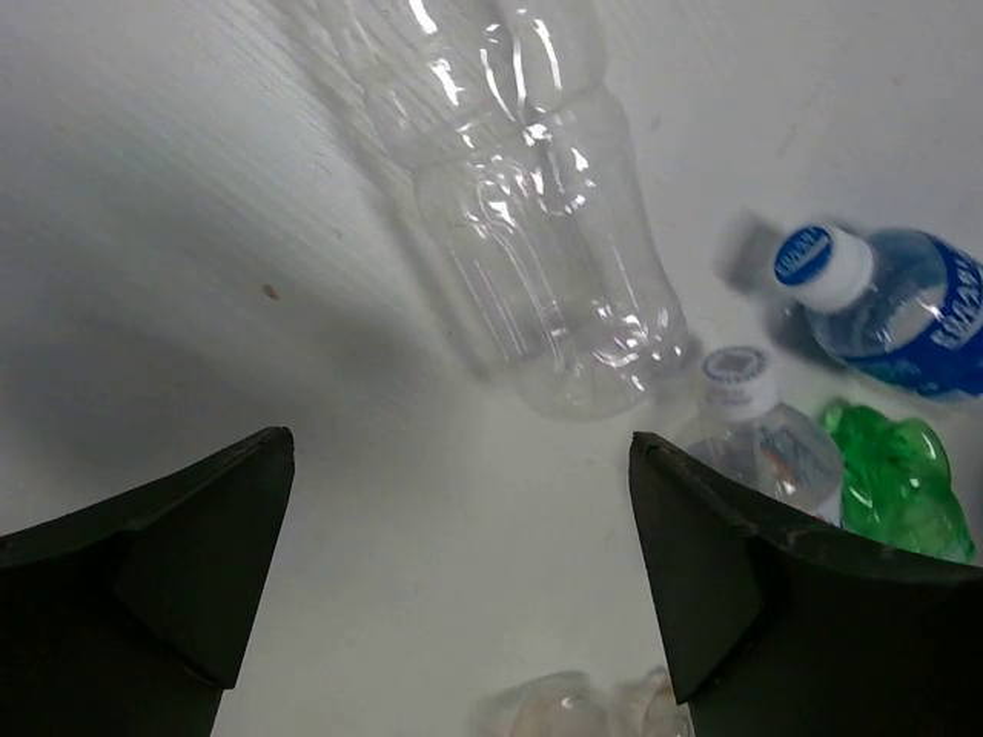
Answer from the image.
Prompt: The white-blue bottle at (761,423): still ahead of the fingertips after they advance 7.9 cm in the direction they face? True or false?
Response: False.

Prompt: The green bottle at (899,484): still ahead of the fingertips after they advance 4 cm in the direction they face? True or false?
Response: True.

Prompt: The blue-label bottle at (891,300): still ahead of the fingertips after they advance 16 cm in the direction they face? True or false?
Response: False.

